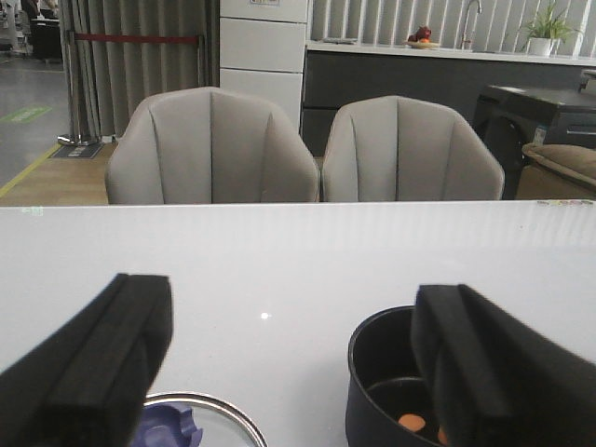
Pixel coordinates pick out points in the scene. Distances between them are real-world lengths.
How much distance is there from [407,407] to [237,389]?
0.164 m

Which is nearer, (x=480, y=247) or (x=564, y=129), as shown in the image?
(x=480, y=247)

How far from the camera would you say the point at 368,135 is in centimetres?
121.8

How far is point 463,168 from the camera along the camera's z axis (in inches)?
47.96

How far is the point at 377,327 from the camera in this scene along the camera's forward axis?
0.441 meters

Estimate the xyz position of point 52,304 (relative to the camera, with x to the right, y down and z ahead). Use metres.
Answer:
(-0.296, 0.121, 0.560)

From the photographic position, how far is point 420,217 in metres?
0.895

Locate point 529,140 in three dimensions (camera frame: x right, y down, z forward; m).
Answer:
(0.998, -0.280, 2.000)

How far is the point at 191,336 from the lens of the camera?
52.0cm

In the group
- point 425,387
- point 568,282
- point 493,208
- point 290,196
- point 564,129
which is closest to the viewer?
point 425,387

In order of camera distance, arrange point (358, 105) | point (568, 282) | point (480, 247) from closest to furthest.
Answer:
point (568, 282), point (480, 247), point (358, 105)

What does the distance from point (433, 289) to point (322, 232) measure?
69.2 cm

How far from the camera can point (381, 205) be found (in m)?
0.935

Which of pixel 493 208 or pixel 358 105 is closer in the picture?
pixel 493 208

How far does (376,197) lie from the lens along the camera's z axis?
1248mm

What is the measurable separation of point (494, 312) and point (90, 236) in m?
0.734

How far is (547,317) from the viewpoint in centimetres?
61.1

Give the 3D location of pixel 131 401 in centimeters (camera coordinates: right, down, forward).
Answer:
(-3.1, 3.6, 8.5)

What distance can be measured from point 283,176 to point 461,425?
3.419 feet

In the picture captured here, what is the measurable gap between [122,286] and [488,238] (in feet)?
2.673

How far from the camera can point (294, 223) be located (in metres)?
0.823

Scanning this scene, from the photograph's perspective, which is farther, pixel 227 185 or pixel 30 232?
pixel 227 185

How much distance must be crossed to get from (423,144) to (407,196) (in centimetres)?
14.5
